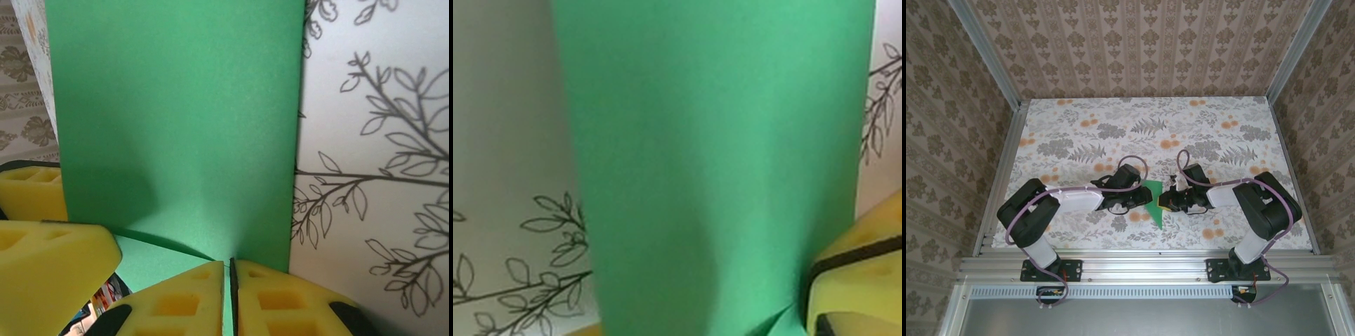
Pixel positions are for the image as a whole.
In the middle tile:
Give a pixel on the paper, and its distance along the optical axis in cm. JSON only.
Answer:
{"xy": [706, 25], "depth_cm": 8.4}

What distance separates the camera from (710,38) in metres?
0.09

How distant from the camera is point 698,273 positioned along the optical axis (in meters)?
0.10

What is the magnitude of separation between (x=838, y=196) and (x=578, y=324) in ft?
0.18

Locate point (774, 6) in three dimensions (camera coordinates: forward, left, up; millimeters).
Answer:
(98, -14, 24)

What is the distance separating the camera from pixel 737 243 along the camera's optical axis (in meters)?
0.10

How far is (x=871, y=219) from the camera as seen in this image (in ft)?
0.47

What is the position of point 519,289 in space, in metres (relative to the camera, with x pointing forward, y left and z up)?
(0.106, 0.024, -0.018)

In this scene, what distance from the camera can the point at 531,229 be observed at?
0.10 m

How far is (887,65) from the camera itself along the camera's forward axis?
0.458ft

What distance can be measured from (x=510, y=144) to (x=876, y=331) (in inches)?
2.20

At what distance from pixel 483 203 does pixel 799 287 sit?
6.1 cm

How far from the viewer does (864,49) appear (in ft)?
0.43

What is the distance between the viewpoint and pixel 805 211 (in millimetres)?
124

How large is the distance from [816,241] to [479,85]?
7.0 centimetres
